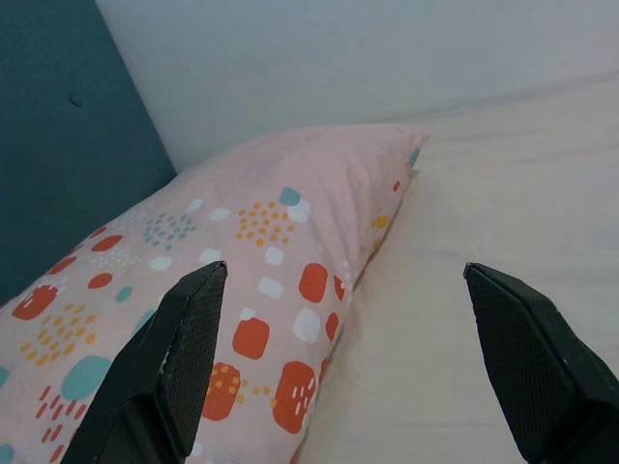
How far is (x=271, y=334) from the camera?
0.972 ft

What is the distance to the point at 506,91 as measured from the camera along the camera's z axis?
0.877 m

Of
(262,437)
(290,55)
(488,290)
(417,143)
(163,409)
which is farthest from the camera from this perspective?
(290,55)

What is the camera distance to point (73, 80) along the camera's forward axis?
2.504 feet

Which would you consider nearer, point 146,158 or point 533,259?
point 533,259

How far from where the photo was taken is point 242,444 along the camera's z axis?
0.808 feet

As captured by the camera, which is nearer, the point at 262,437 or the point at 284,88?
the point at 262,437

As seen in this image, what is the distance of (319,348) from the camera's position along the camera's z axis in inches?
12.57

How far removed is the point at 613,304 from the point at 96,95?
924mm

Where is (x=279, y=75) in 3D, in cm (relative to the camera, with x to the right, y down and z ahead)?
(-7.1, -35.1, 90.7)

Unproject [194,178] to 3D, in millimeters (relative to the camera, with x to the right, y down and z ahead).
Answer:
(-138, -59, 470)

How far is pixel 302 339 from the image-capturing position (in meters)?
0.307

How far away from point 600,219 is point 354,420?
0.383 metres

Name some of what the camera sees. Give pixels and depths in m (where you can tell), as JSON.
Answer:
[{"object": "teal headboard", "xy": [58, 145]}, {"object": "white wall", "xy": [387, 48], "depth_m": 0.857}]

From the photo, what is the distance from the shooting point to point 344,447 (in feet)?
1.033

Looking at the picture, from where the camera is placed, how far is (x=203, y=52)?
2.943 feet

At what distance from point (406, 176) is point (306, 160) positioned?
0.180m

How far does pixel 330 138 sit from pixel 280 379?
31.2cm
